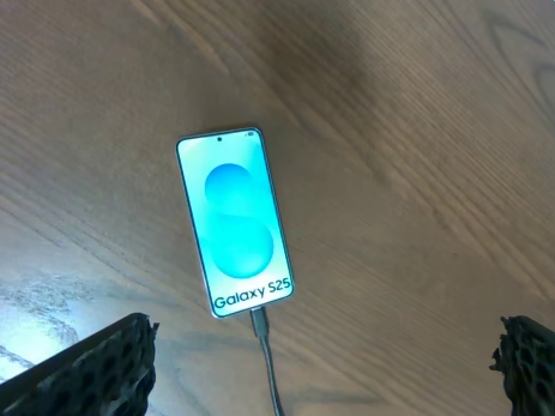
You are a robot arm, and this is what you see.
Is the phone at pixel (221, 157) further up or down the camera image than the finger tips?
up

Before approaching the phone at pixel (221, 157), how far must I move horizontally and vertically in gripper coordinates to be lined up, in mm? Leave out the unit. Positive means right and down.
-84, 33

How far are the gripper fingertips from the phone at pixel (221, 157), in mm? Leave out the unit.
241

